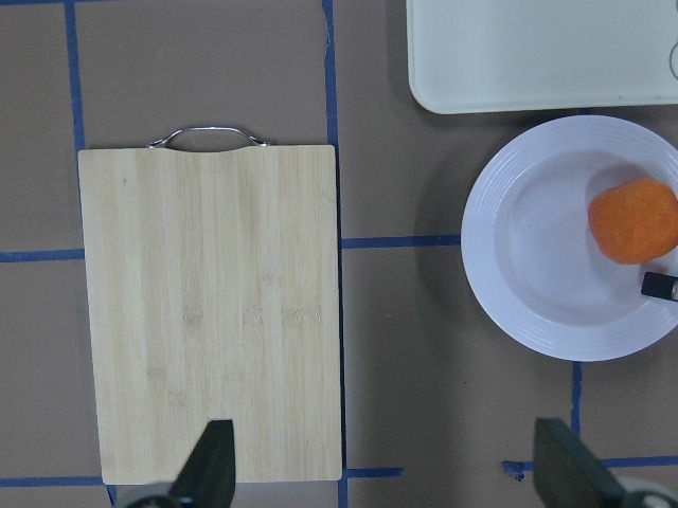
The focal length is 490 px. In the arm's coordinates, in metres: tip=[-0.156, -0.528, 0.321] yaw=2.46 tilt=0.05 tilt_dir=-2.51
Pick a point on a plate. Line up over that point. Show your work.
Plate: pixel (542, 279)
Where the gripper would land: (353, 292)
Gap right in the image ≈ 0.182 m
Gap up in the image ≈ 0.010 m
Image right, in the arm's axes = (cos(yaw), sin(yaw)) = (cos(2.46), sin(2.46)) = (-0.777, 0.630)
Image up, in the arm's axes = (-sin(yaw), cos(yaw)) = (-0.630, -0.777)
Move = gap right × image right + gap up × image up = 0.182 × (-0.777, 0.630) + 0.010 × (-0.630, -0.777) = (-0.148, 0.107) m
New position = tip + move = (-0.156, -0.528) + (-0.148, 0.107) = (-0.304, -0.421) m
Length of the move = √((-0.148)² + 0.107²) = 0.183 m
Lined up before moving (within 0.02 m)? 0.183 ≥ 0.02, so no
